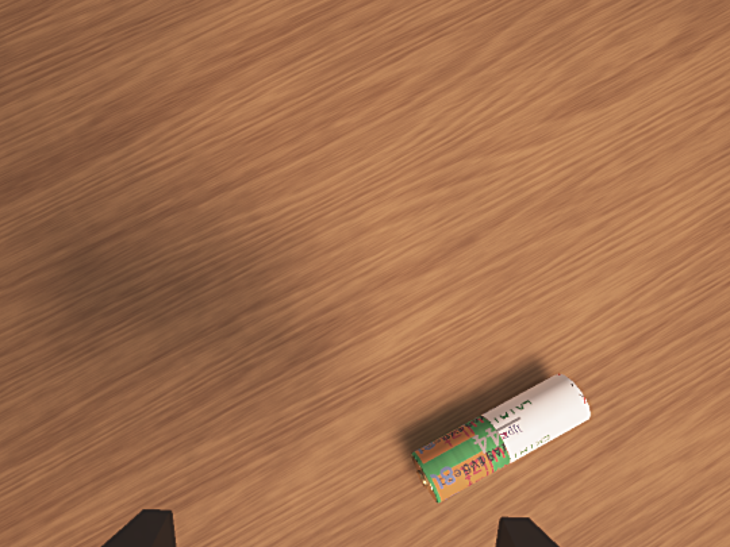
* **more distant: the spot at (375, 481) or the spot at (583, 199):** The spot at (583, 199).
* **more distant: the battery at (499, 436) or the spot at (446, 50):** The spot at (446, 50).
* **more distant: the spot at (584, 173) or the spot at (185, 473):** The spot at (584, 173).
* **viewer distance to the spot at (360, 409):** 225 mm.
* **the spot at (380, 77) depth from viewpoint:** 255 mm.
